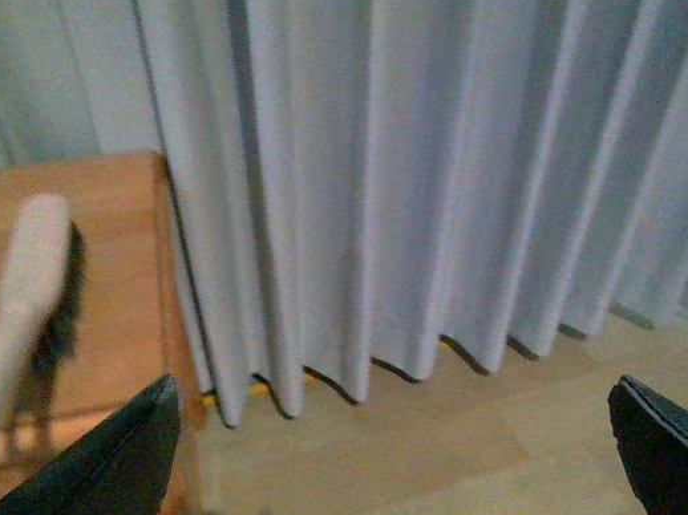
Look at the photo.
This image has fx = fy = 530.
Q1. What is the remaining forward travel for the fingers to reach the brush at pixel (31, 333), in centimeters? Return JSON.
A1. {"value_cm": 15.1}

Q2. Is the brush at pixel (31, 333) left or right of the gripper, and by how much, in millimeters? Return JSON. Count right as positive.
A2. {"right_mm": -178}

